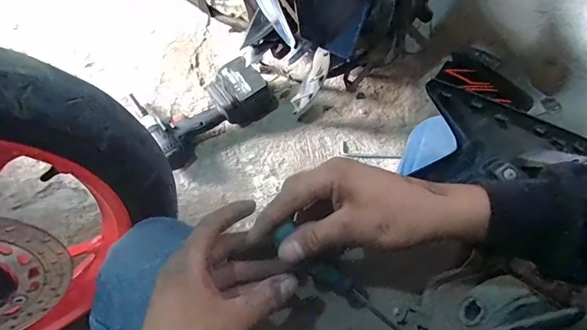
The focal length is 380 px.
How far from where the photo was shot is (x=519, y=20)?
0.67m

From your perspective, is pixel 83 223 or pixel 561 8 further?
pixel 83 223

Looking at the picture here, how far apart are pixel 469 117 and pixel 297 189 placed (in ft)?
0.62

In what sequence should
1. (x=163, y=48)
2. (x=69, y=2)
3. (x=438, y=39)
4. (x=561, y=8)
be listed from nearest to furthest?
(x=561, y=8)
(x=438, y=39)
(x=163, y=48)
(x=69, y=2)

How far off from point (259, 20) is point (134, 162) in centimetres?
39.0

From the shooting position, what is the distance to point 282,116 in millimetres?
806

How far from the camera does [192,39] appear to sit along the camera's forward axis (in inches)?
35.59

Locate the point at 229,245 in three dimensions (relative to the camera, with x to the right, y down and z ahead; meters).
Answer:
(-0.050, 0.063, 0.294)

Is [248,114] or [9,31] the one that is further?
[9,31]

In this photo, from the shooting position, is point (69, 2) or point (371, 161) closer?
point (371, 161)

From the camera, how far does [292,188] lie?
273 mm

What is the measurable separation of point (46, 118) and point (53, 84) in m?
0.04

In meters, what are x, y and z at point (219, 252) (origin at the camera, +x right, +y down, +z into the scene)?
(-0.056, 0.067, 0.291)

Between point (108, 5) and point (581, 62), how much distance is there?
1049mm

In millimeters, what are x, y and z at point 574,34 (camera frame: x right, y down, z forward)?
(448, -208, 605)

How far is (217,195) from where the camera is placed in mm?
743

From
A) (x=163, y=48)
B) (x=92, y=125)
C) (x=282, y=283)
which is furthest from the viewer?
(x=163, y=48)

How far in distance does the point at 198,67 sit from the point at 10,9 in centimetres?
55.6

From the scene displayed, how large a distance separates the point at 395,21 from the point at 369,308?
46.6 centimetres

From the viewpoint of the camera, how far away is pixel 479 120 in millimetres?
349

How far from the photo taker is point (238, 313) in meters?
0.25

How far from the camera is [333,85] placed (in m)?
0.82

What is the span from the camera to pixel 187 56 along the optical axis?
2.916ft
